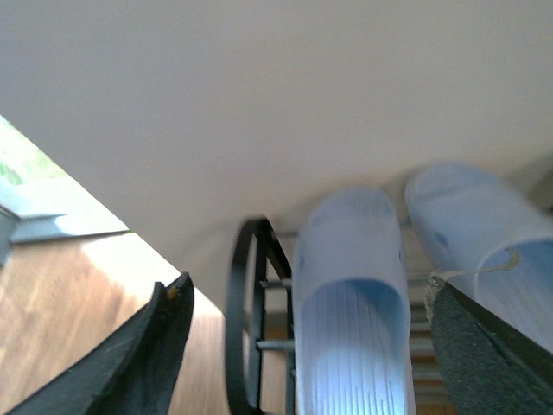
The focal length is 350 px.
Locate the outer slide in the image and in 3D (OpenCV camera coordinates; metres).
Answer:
(350, 303), at (0.060, 0.073, 0.276)

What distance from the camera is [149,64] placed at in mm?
238

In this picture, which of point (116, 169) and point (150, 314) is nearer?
point (150, 314)

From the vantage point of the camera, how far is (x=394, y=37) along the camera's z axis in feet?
0.714

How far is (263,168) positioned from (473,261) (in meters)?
0.186

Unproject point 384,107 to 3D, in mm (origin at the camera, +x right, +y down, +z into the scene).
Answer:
(82, -80, 262)

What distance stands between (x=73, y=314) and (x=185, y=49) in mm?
828

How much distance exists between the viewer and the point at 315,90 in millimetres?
251

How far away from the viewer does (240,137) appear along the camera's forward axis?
292 mm

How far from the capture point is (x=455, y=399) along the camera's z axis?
0.275 feet

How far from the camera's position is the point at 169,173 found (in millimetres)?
334

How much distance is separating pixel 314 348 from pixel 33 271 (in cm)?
92.3

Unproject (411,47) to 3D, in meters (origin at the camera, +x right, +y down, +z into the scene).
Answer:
(0.088, -0.107, 0.223)

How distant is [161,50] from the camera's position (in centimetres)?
22.9

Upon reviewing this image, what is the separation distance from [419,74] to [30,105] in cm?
30.0

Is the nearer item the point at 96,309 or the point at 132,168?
the point at 132,168

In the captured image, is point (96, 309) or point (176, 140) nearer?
point (176, 140)

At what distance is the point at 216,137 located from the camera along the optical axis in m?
0.292
